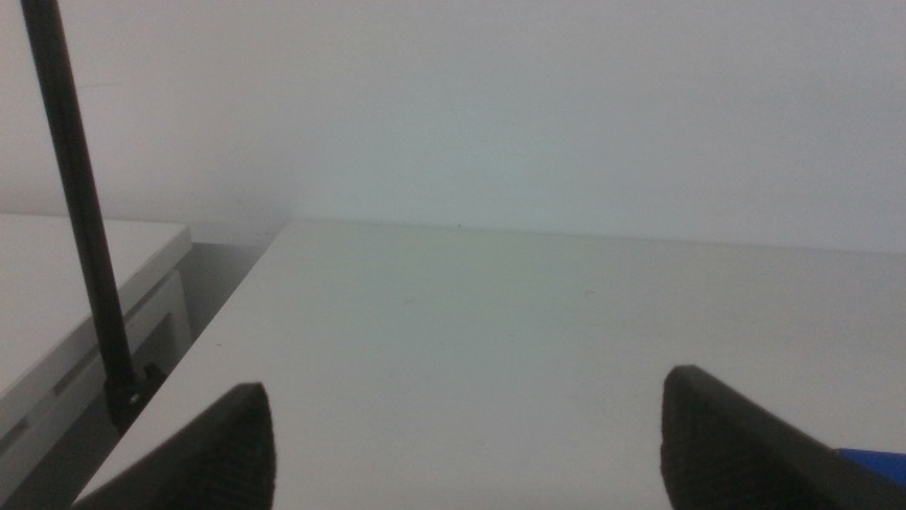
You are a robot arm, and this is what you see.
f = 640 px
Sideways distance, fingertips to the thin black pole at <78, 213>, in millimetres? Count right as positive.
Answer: -252
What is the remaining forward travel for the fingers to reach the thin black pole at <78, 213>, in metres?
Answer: 0.309
